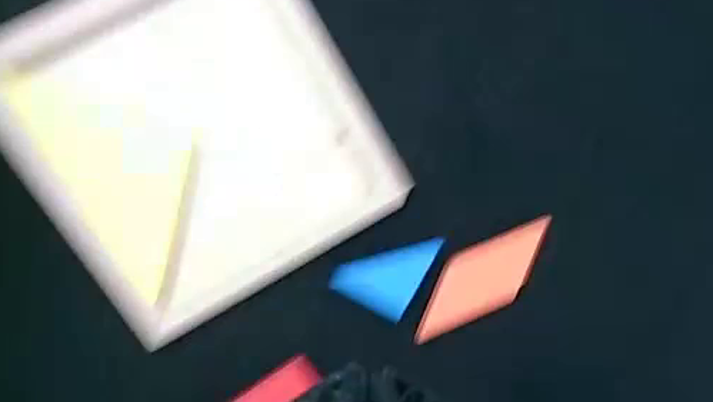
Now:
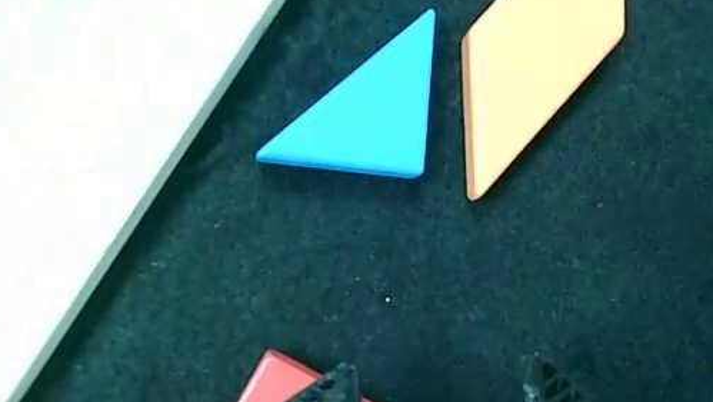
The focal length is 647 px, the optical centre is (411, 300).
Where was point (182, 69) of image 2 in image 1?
[311, 228]
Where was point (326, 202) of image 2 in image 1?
[348, 313]
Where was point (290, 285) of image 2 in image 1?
[314, 345]
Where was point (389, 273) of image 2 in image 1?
[362, 358]
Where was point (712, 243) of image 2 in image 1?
out of view
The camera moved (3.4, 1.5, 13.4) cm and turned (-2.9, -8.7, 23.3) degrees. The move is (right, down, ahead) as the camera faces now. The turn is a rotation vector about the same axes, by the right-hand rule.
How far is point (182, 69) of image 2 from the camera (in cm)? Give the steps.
Same point in image 1: (311, 228)
Lens distortion: small
Corrected for the turn = (311, 228) rotated by (2.9, 8.7, -23.3) degrees = (381, 222)
Shift in x = 381 − 182 = 199 px
Pixels from centre = 381 − 411 = -30 px
Depth = (focal length × move right − pixels from centre × move ahead) ÷ shift = (647 × 3.4 − (-30) × 13.4) ÷ 199 = (2199.8 − (-402)) ÷ 199 = 2601.8 ÷ 199 = 13.1 cm
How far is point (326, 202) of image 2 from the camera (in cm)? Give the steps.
Same point in image 1: (348, 313)
Lens distortion: small
Corrected for the turn = (348, 313) rotated by (2.9, 8.7, -23.3) degrees = (447, 285)
Shift in x = 447 − 326 = 121 px
Pixels from centre = 447 − 411 = 36 px
Depth = (focal length × move right − pixels from centre × move ahead) ÷ shift = (647 × 3.4 − 36 × 13.4) ÷ 121 = (2199.8 − 482.4) ÷ 121 = 1717.4 ÷ 121 = 14.2 cm
